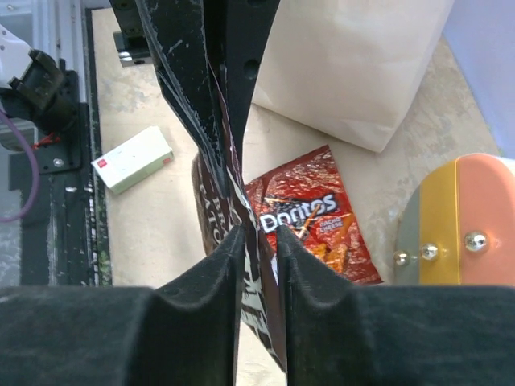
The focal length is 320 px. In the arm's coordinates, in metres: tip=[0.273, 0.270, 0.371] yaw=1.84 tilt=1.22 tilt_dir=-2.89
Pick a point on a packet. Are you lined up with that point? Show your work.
Packet: pixel (301, 195)
Going straight down, the gripper lands at: (260, 232)
Error right in the image ≈ 0.077 m
Error up in the image ≈ 0.133 m
Image right, in the arm's axes = (cos(yaw), sin(yaw)) = (cos(1.84), sin(1.84)) = (-0.266, 0.964)
Image up, in the arm's axes = (-sin(yaw), cos(yaw)) = (-0.964, -0.266)
Move = error right × image right + error up × image up = 0.077 × (-0.266, 0.964) + 0.133 × (-0.964, -0.266) = (-0.149, 0.039) m
Goal = tip + move = (0.273, 0.270) + (-0.149, 0.039) = (0.124, 0.309) m
Length of the move = √((-0.149)² + 0.039²) = 0.154 m
Lined up (within 0.02 m)? 0.154 ≥ 0.02, so no
